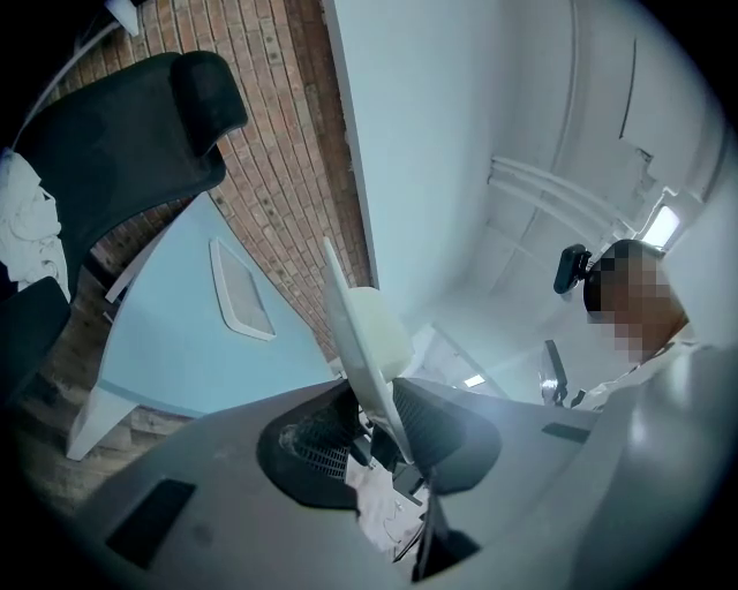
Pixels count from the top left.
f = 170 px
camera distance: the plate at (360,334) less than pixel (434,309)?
Yes.
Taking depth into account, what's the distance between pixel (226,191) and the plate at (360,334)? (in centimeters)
Roughly 90.5 centimeters.
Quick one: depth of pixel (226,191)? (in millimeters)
Roughly 561 millimeters.
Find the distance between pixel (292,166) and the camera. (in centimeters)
Roughly 66.1 centimeters.
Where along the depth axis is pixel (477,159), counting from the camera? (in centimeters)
Roughly 108.1 centimeters.
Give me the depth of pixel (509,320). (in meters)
Roughly 2.260 meters.
